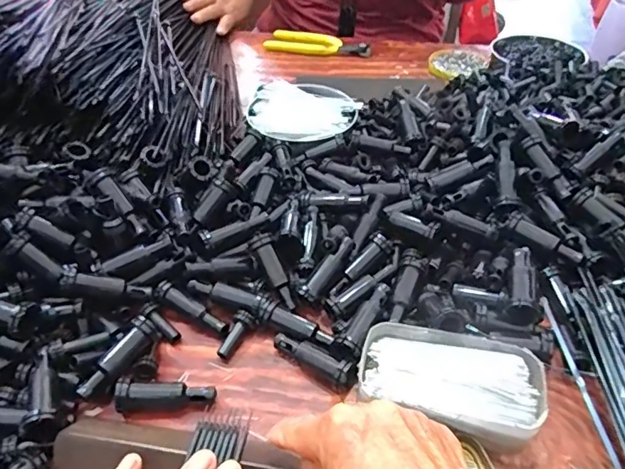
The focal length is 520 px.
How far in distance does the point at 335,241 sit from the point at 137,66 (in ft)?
1.137

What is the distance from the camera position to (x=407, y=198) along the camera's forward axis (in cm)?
49.2

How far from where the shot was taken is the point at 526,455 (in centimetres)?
34.4

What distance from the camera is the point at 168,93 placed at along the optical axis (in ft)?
1.972

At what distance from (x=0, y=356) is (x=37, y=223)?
0.106 metres

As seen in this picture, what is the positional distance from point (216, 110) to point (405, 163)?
231 mm

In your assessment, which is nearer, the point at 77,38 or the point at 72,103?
the point at 72,103

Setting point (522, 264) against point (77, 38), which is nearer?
point (522, 264)

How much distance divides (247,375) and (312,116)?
0.328 meters

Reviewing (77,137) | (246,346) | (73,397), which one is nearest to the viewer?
(73,397)

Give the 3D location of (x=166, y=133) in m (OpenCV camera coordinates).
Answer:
(-0.150, -0.104, 0.538)

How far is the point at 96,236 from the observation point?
441mm

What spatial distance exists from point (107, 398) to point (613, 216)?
1.400ft

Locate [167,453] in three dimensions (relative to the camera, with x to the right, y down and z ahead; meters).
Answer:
(-0.089, 0.134, 0.319)

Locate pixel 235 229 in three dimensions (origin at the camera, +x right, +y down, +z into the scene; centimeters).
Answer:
(-6.8, -0.5, 46.2)

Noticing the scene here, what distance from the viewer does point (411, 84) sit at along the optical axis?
0.663m

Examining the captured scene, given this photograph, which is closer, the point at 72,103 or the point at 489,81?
the point at 72,103

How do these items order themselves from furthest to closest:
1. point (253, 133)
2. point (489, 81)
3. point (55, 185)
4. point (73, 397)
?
point (489, 81) → point (253, 133) → point (55, 185) → point (73, 397)

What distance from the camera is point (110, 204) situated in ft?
1.400

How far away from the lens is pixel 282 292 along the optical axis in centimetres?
42.4

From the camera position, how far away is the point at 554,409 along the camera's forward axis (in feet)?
1.200

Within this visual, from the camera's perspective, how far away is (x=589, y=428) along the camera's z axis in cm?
35.6

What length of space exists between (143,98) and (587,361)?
0.489 m
